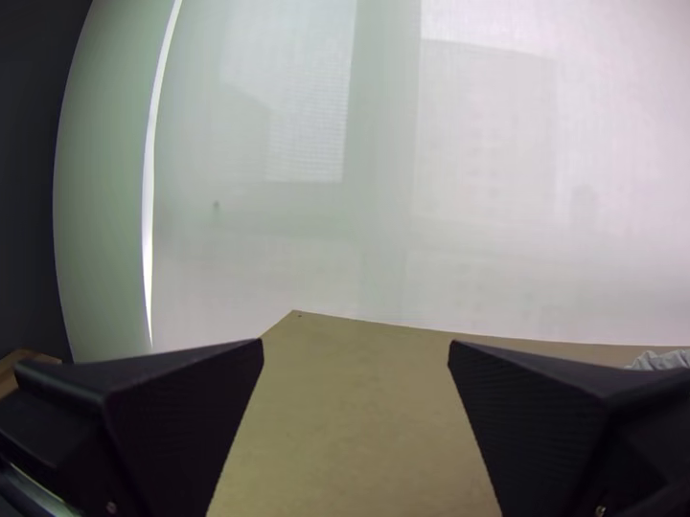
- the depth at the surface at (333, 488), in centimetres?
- Roughly 20.8 centimetres from the viewpoint.
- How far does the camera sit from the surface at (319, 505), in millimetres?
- That's 189 millimetres.
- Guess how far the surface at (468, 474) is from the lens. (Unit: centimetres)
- Looks like 21.9 centimetres.
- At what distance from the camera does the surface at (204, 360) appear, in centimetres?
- It's about 7.1 centimetres away.
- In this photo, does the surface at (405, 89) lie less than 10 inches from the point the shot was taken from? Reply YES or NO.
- NO
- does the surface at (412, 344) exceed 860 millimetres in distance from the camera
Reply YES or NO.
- NO
